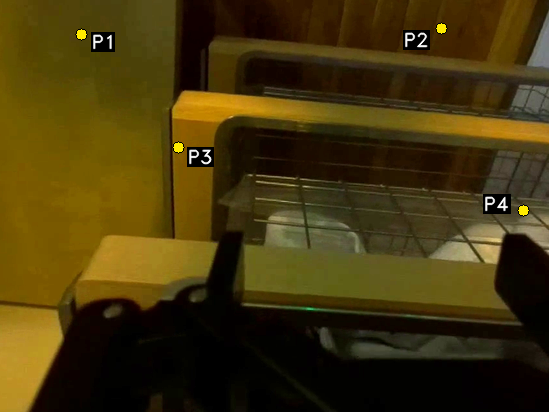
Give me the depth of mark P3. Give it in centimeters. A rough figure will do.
~41cm
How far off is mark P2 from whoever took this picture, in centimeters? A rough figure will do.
~87cm
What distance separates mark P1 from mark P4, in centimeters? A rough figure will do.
~51cm
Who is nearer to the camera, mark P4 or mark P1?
mark P4
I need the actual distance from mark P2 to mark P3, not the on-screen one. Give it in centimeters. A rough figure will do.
~67cm
